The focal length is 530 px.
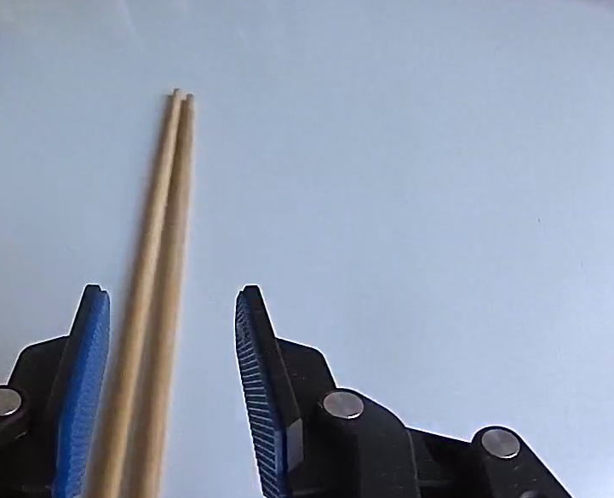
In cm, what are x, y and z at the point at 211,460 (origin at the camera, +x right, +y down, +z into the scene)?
(-2.9, 7.3, 16.7)

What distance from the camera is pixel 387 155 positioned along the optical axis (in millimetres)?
241

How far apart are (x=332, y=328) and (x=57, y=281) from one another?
11.6 centimetres

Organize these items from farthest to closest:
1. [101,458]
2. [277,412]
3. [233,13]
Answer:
1. [233,13]
2. [101,458]
3. [277,412]

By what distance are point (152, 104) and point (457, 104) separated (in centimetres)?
16.3

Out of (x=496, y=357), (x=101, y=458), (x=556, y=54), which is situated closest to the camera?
(x=101, y=458)

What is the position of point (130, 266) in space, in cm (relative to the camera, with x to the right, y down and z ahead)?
(-7.3, 0.8, 20.9)

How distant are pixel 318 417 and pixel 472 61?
0.256 meters

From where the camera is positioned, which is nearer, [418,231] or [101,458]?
[101,458]

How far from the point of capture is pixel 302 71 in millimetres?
276

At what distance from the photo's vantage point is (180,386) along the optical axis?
0.181m

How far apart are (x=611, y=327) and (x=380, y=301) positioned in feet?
0.338

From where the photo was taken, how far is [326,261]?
0.692 feet

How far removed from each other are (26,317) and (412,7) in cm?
28.8

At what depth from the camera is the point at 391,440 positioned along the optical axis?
0.076m

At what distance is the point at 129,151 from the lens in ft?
0.800

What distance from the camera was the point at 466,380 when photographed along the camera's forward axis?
7.22 inches

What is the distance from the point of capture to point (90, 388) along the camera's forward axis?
0.290 feet

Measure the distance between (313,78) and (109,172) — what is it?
119 mm

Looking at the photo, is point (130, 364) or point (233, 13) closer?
point (130, 364)

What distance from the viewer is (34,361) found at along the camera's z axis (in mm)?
85

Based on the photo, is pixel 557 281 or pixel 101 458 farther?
pixel 557 281

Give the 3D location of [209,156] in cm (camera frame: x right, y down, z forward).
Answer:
(-4.6, -4.4, 24.2)
